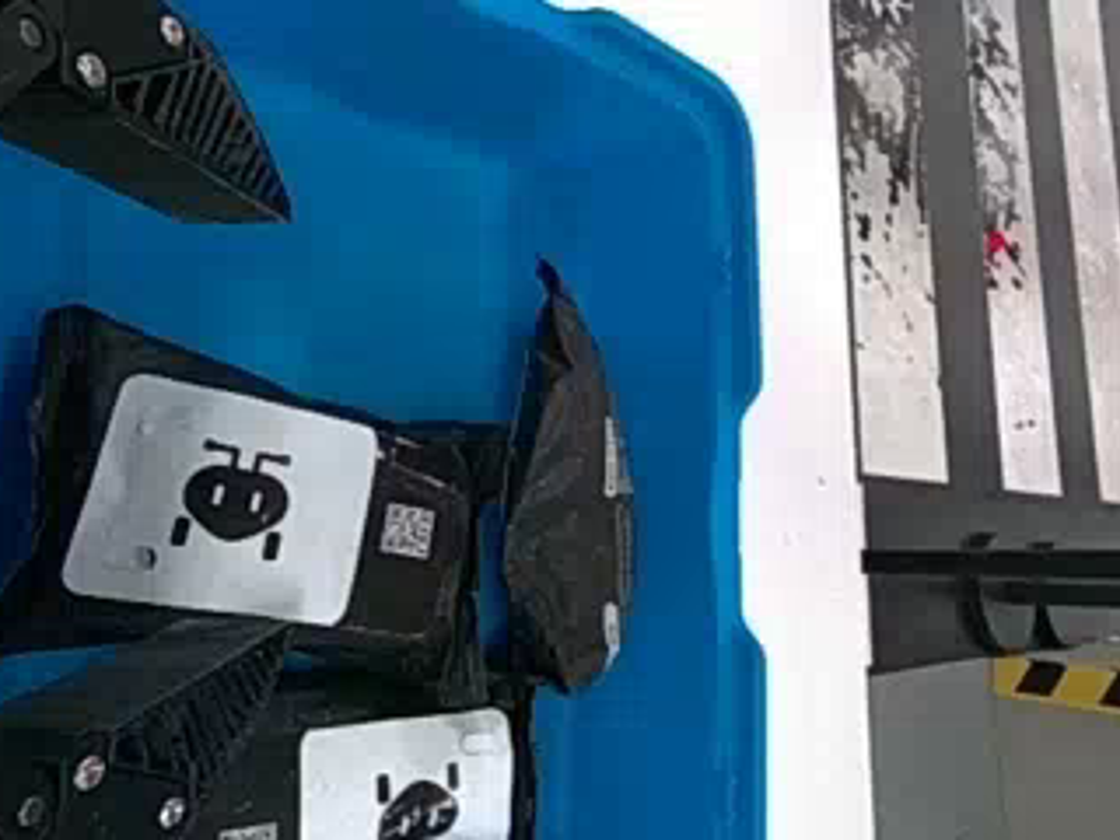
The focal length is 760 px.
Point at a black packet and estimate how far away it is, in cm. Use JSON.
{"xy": [568, 540], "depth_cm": 23.1}
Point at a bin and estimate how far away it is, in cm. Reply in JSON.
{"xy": [502, 134], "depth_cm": 28.7}
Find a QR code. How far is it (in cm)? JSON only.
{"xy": [407, 519], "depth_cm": 21.7}
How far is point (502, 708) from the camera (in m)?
0.23
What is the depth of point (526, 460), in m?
0.23
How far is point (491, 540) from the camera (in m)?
0.25
